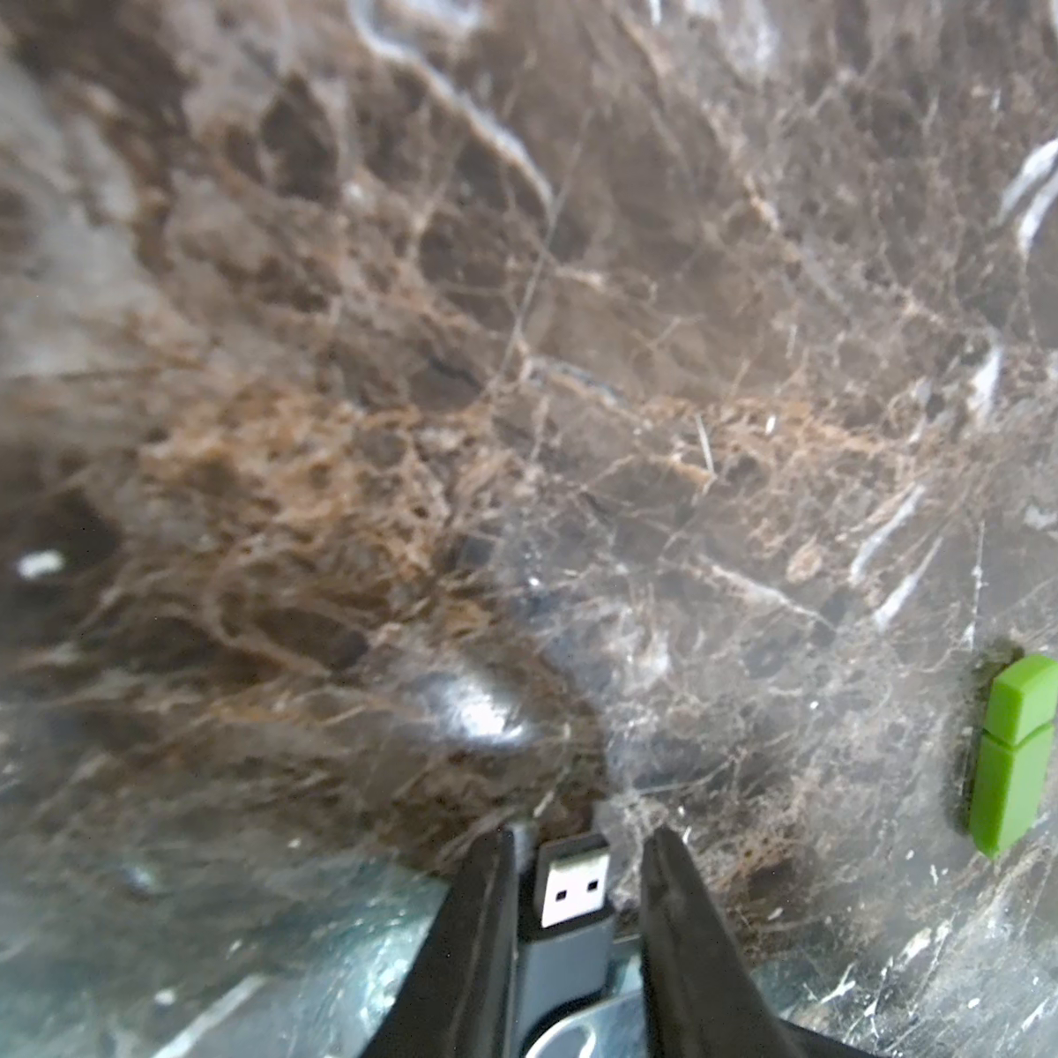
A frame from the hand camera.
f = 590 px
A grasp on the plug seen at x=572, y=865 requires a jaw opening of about 0.013 m.
